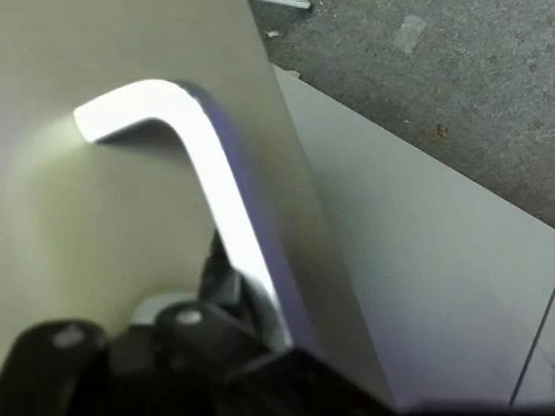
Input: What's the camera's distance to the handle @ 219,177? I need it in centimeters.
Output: 14.7 cm
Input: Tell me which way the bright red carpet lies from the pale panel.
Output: The floor is grey, not bright red; it's above and to the right of the panel.
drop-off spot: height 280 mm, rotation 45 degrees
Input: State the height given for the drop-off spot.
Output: 280 mm
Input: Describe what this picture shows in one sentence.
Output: A close-up, tilted view shows a shiny, bent metal handle on a flat greyish-beige surface, with dark gripper parts at the bottom, a pale panel beside it and a rough grey floor at the upper right.
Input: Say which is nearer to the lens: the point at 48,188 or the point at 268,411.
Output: the point at 268,411
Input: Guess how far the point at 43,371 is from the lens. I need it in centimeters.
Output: 10.1 cm
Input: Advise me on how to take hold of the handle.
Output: Close the gripper around its long straight bar and pull gently.
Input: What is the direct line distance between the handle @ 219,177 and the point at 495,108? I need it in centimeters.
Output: 117.3 cm
